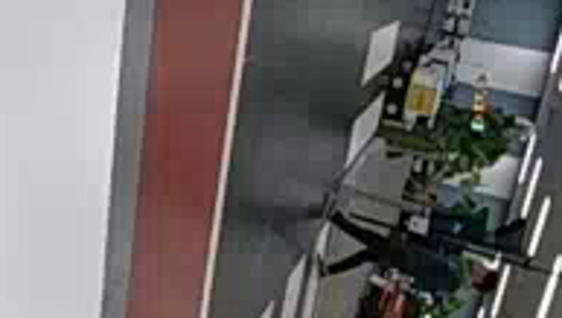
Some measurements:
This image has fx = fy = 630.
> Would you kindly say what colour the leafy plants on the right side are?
The leafy plants are green.
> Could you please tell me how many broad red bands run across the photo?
There is one broad red band.
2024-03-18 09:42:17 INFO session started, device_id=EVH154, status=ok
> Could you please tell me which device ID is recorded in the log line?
The device ID recorded is EVH154.
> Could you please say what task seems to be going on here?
No clear task can be made out, though a dark-clothed figure seems to be standing or walking near some plants.
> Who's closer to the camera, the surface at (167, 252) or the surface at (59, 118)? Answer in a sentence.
The surface at (59, 118) is the nearer one.
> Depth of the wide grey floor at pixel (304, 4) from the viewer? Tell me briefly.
Looks like 4.01 m.
